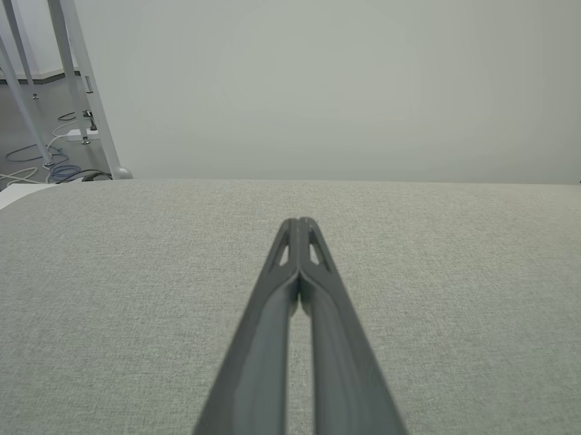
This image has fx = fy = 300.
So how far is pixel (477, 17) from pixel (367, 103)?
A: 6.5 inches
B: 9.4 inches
B: 9.4 inches
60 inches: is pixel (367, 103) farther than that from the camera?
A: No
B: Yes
A: No
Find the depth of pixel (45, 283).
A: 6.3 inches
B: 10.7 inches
B: 10.7 inches
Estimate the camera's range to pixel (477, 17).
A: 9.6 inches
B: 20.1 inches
B: 20.1 inches
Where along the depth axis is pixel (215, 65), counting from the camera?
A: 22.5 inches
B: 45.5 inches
A: 22.5 inches
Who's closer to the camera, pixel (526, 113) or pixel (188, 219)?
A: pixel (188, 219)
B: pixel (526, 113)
A: pixel (188, 219)
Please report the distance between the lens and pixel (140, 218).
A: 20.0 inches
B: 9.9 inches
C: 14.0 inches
C: 14.0 inches
